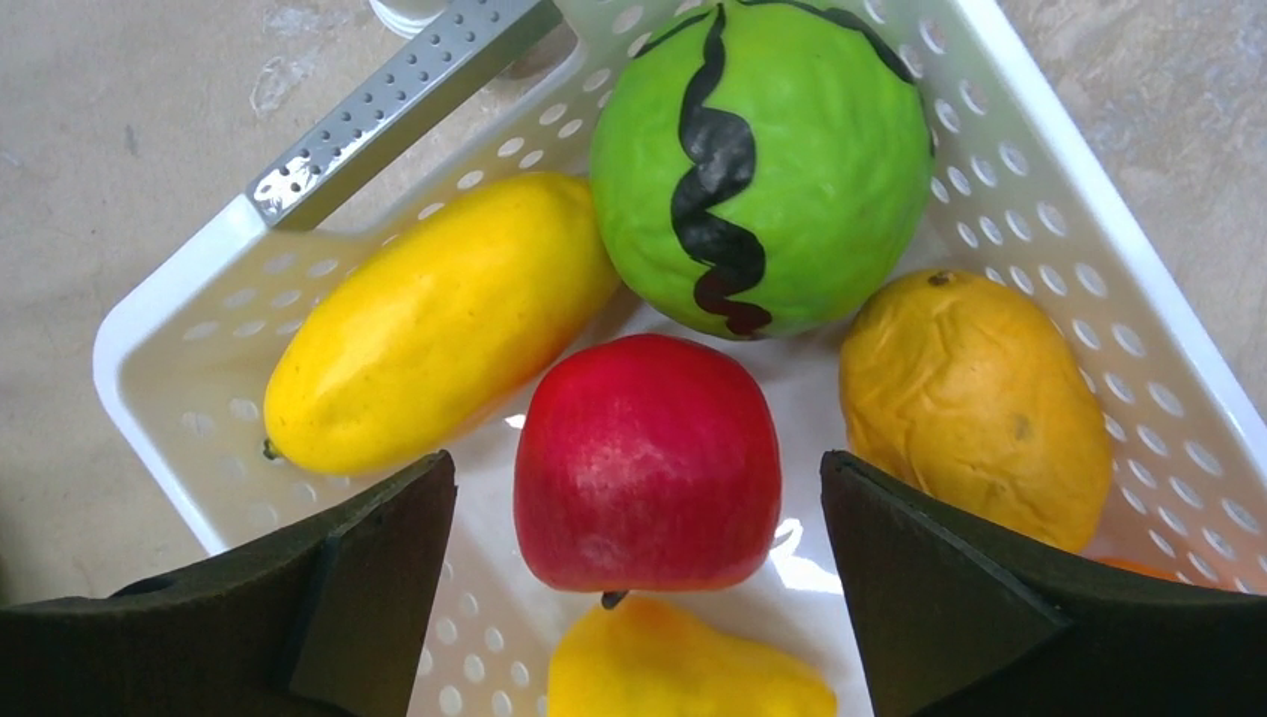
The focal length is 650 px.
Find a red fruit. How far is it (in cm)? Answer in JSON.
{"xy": [649, 477], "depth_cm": 14.2}
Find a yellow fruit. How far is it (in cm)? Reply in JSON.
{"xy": [463, 306], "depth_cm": 16.2}
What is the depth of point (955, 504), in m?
0.15
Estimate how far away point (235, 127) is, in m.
0.23
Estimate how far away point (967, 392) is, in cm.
14.3
